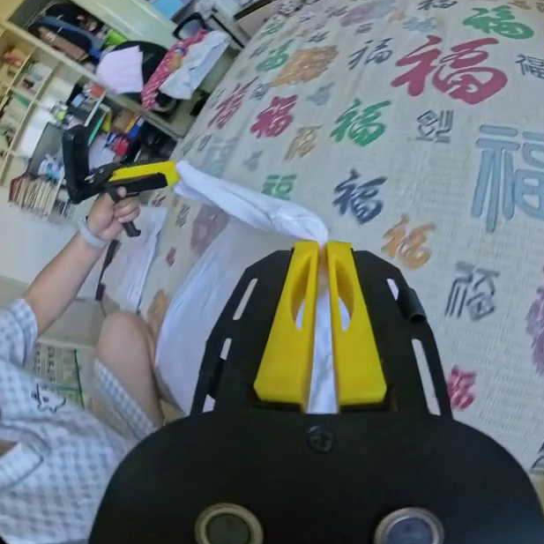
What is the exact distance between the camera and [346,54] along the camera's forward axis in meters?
0.420

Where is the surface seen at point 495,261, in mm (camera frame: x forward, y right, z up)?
(199, 243, 6)

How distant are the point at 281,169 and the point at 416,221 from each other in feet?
0.918

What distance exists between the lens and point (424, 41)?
291mm

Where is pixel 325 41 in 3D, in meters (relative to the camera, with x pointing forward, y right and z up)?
(0.484, 0.113, 0.626)

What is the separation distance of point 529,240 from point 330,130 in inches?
14.29

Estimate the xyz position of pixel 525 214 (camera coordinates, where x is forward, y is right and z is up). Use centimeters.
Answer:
(17.8, 28.5, 6.0)

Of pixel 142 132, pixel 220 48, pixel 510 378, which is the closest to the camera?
pixel 510 378

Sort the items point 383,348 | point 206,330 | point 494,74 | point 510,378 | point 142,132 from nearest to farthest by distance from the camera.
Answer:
point 383,348 < point 510,378 < point 494,74 < point 206,330 < point 142,132

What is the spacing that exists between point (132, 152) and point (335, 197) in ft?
8.627

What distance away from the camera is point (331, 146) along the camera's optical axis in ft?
1.248

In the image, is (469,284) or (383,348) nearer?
(383,348)

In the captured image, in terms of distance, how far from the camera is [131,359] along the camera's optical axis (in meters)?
0.638

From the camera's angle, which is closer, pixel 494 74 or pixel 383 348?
pixel 383 348

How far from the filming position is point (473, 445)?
36mm

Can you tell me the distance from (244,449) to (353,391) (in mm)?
31

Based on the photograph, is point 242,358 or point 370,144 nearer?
point 242,358

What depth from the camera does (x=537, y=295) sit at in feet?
0.530

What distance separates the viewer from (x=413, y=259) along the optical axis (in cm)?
26.4

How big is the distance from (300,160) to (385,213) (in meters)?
0.205

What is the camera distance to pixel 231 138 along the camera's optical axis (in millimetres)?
609

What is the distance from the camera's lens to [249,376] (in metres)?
0.068

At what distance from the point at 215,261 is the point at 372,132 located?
0.387m
